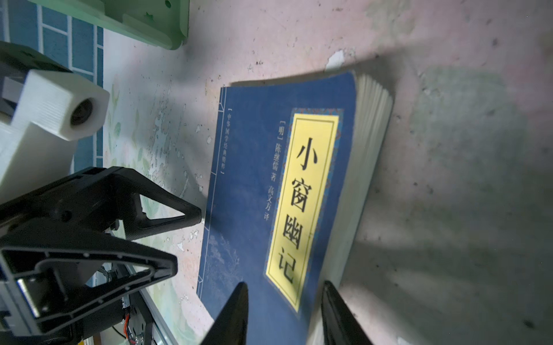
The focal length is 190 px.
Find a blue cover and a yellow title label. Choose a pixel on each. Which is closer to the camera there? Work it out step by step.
Blue cover: pixel (237, 231), depth ≈ 13.7 cm
Yellow title label: pixel (314, 130), depth ≈ 9.4 cm
Depths: 9.4 < 13.7
Answer: yellow title label
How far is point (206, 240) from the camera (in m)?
0.172
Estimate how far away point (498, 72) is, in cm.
7.0
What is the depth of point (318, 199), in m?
0.090
